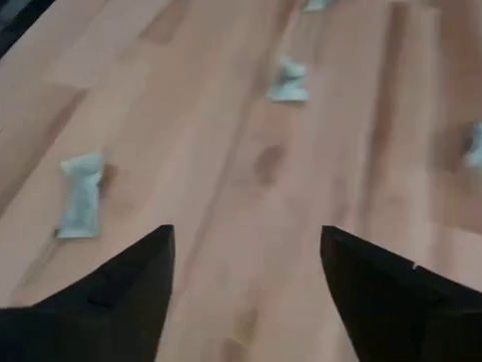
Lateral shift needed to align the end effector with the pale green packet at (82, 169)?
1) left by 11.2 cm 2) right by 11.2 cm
1)
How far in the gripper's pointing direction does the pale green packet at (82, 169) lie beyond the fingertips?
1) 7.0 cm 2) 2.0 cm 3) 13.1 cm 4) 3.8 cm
3)
